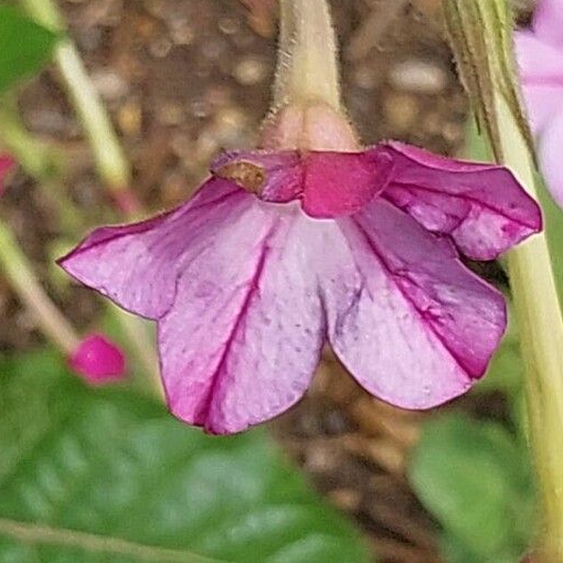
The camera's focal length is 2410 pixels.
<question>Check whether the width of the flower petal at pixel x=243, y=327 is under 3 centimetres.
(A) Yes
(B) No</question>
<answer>A</answer>
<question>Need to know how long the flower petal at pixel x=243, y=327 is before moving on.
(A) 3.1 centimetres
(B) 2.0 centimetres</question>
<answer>B</answer>
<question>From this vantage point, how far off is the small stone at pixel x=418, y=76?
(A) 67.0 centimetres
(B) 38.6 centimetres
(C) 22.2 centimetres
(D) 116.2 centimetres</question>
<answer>B</answer>
